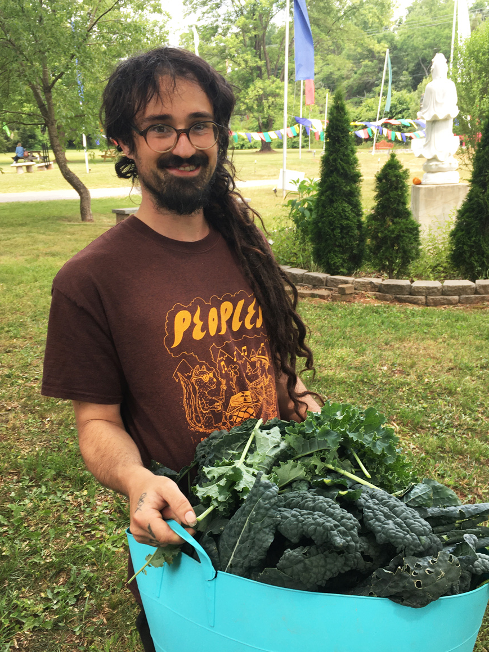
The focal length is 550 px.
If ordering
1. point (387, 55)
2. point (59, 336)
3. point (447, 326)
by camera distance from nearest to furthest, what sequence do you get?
point (59, 336)
point (447, 326)
point (387, 55)

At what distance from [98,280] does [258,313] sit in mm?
513

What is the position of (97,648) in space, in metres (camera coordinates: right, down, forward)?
(-0.65, 1.41, 2.41)

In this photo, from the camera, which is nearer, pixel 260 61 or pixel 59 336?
pixel 59 336

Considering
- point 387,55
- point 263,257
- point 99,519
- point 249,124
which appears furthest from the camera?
point 249,124

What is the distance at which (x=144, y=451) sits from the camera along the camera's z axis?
1550mm

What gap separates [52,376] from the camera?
1.43 meters

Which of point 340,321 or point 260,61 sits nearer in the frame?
point 340,321

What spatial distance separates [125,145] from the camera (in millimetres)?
1654

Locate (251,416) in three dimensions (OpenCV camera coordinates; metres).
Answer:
(0.02, 0.26, 1.61)

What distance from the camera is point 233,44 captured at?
37700 millimetres

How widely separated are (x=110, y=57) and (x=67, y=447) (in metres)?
10.9

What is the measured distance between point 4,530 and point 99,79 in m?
11.8

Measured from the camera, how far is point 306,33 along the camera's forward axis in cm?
1136

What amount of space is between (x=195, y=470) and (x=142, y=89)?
1.04 meters

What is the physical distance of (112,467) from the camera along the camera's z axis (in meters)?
1.33

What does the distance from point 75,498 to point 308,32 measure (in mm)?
10730

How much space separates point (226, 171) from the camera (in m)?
1.90

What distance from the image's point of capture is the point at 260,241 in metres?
1.82

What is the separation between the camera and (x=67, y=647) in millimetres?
2444

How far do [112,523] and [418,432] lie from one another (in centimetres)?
224

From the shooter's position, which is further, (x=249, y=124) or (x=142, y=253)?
(x=249, y=124)

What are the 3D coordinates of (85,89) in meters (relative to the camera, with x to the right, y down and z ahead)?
(-3.54, -5.26, 12.58)
